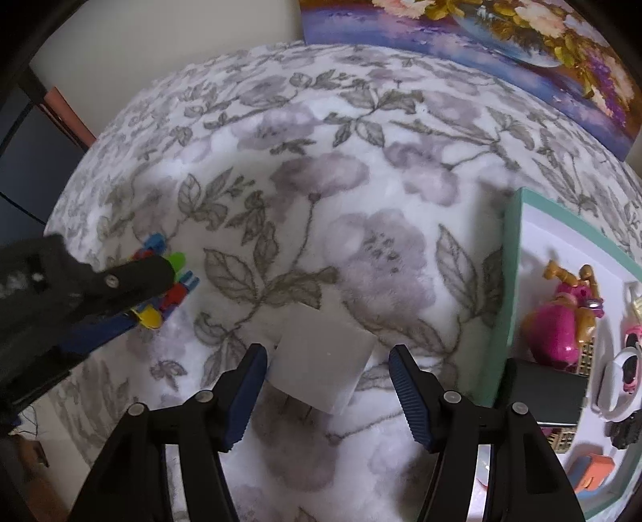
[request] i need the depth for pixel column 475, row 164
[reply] 147 millimetres.
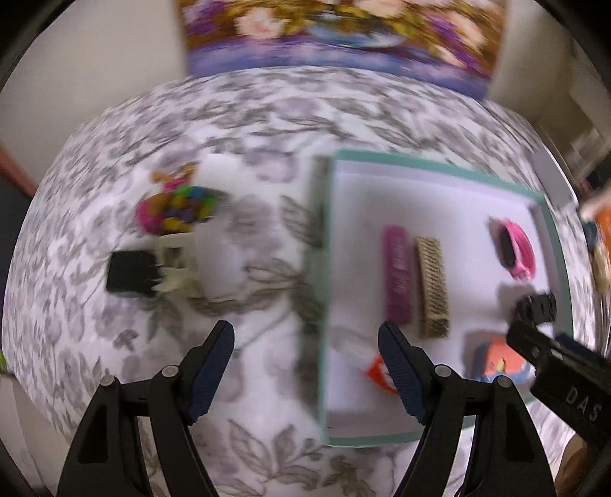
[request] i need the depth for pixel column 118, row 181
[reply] 219 millimetres.
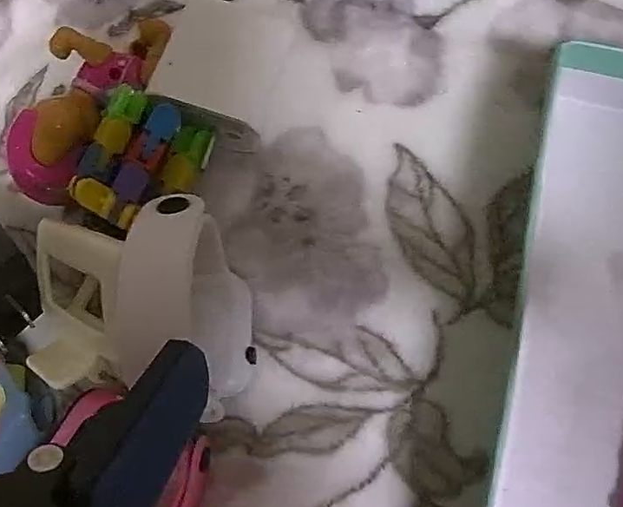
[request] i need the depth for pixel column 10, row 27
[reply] 221 millimetres.
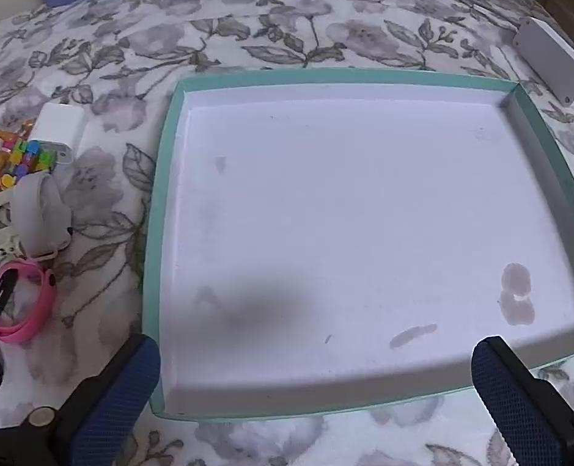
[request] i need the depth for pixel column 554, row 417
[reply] 59 millimetres.
